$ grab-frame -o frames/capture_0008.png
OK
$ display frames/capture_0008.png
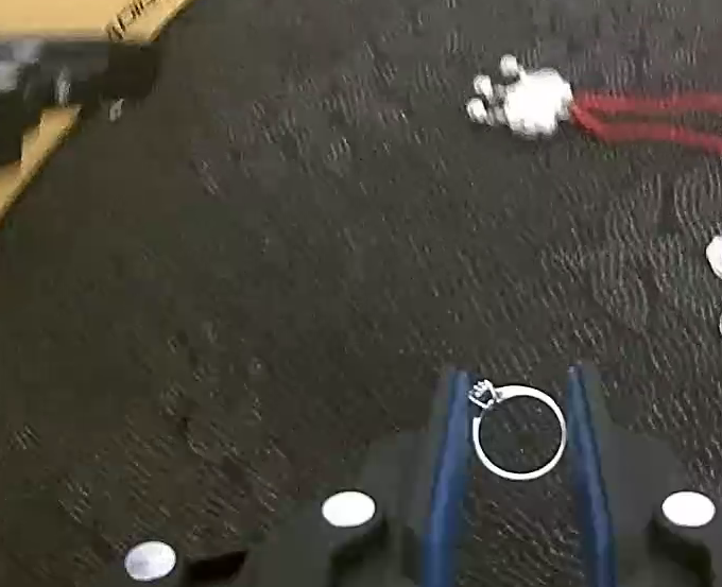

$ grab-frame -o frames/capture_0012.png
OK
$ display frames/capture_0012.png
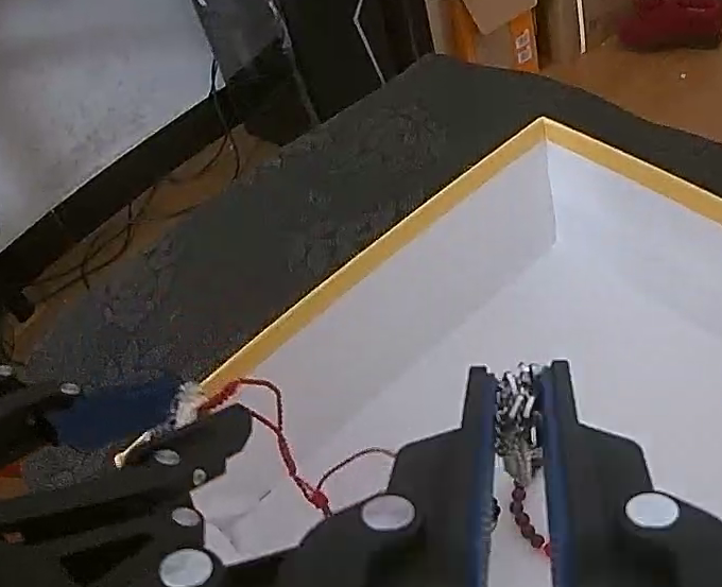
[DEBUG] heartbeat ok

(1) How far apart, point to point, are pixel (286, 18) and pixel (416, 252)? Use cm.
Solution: 82.0 centimetres
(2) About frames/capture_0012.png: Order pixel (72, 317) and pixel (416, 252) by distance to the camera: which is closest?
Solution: pixel (416, 252)
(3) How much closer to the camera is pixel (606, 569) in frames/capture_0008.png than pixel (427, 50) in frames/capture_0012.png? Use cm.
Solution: 98.5 centimetres
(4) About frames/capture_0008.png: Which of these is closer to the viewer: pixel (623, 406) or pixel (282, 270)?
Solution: pixel (623, 406)
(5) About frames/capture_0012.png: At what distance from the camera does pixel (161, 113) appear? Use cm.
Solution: 139.2 centimetres
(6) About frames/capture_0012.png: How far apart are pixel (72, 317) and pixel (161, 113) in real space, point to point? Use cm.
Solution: 96.0 centimetres
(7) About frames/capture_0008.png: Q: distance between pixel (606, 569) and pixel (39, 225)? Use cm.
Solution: 28.0 centimetres
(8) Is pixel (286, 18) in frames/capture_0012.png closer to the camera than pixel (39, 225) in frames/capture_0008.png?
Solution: nope
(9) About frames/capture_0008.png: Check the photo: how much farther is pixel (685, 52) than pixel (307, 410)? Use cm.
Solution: 3.6 centimetres
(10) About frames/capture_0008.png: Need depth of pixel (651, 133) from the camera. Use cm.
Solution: 21.7 centimetres
